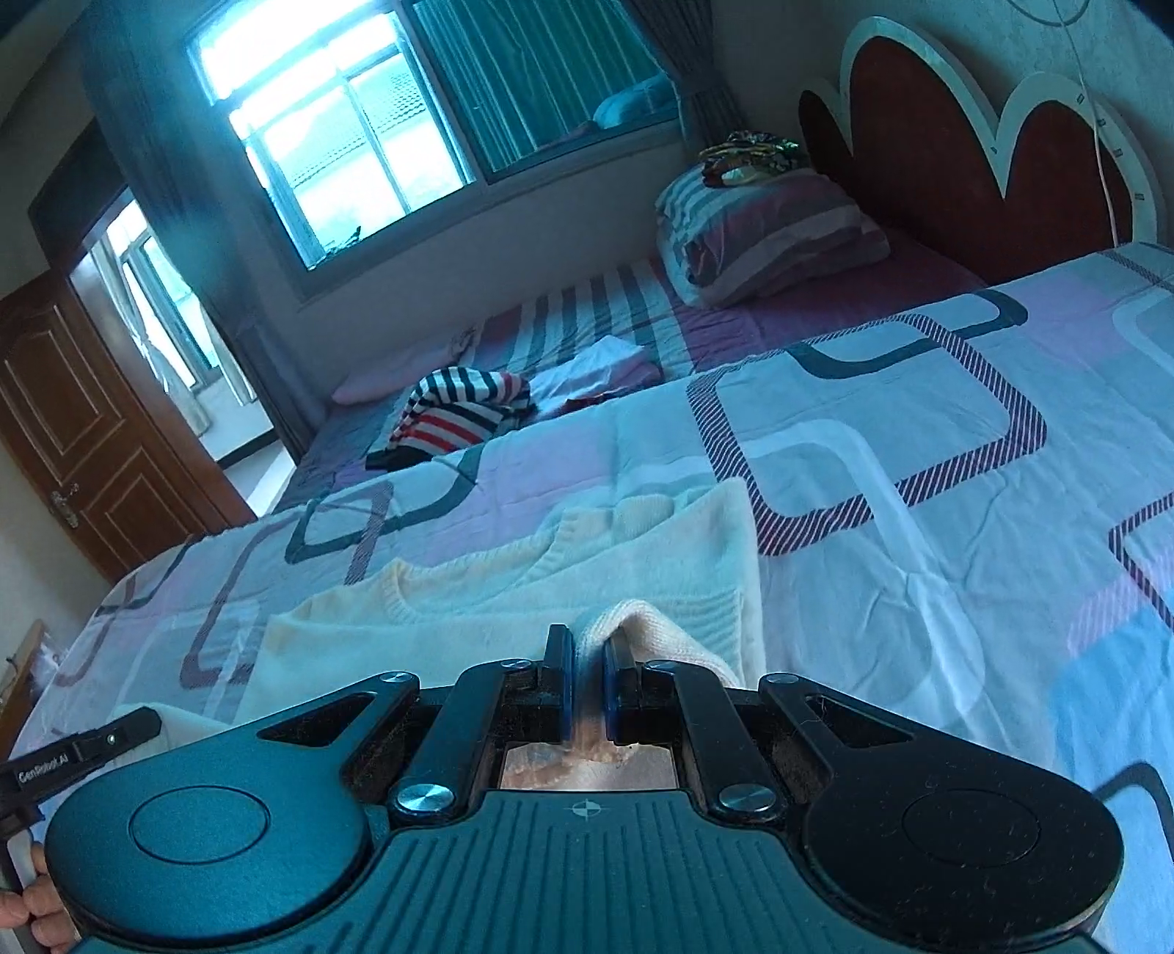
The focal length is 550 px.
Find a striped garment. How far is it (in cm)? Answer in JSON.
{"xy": [454, 409], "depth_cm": 98.4}
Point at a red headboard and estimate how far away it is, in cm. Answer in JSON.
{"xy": [960, 170], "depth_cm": 78.2}
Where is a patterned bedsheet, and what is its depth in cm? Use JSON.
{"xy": [960, 472], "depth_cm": 28.8}
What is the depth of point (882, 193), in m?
1.158
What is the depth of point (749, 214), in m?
1.107
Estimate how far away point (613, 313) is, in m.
1.458
